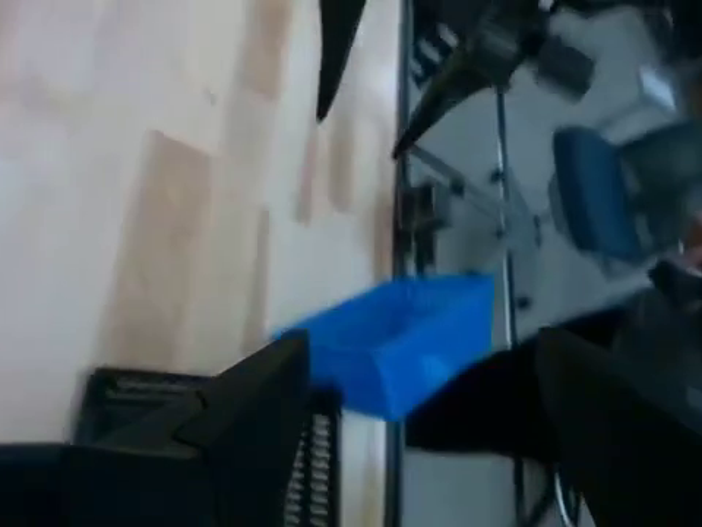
Does the point at <503, 198> or the point at <255, 145> sit farther from the camera? -> My answer is the point at <503, 198>.
Camera distance of the point at <280, 75>? -> I'd estimate 424 mm.
How far away does the point at <556, 75> sit from the point where this was shot? -> I'd say 223 mm.
